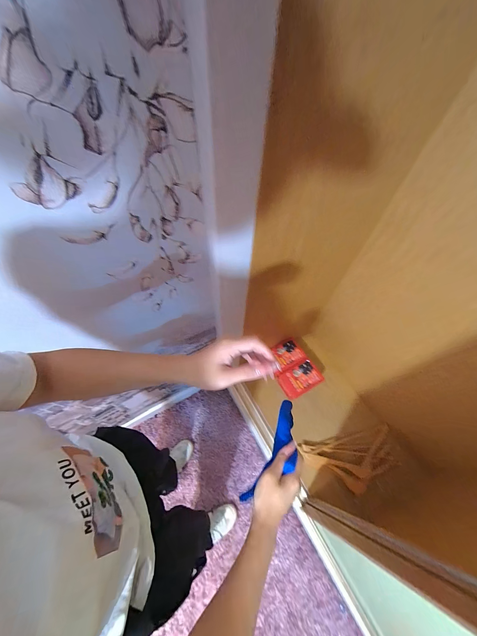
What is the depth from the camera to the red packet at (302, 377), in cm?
114.5
